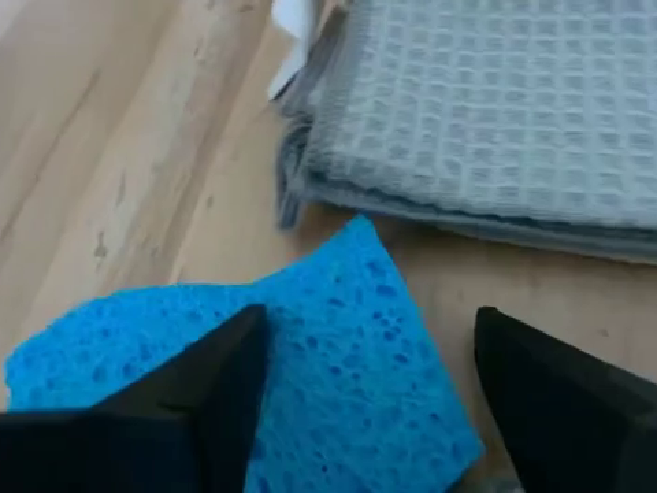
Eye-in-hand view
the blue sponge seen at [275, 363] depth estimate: 10.5 centimetres
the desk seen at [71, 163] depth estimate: 17.0 centimetres
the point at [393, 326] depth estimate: 10.3 centimetres
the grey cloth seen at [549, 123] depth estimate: 11.1 centimetres
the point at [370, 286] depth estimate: 10.7 centimetres
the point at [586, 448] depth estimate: 6.6 centimetres
